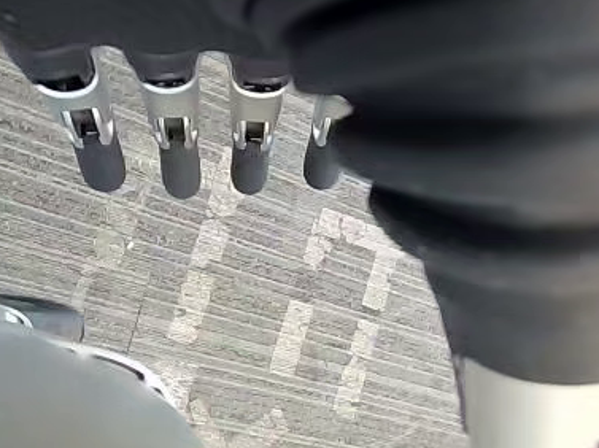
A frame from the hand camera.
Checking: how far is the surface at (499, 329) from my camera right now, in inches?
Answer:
2.9 in
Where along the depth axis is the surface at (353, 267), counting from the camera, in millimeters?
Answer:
816 mm
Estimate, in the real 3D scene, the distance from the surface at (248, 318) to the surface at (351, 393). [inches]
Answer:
8.6 in
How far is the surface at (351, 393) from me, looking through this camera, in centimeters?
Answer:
79.6 cm
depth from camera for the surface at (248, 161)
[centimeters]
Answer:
19.4 cm
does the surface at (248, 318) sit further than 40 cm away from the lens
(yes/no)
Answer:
yes
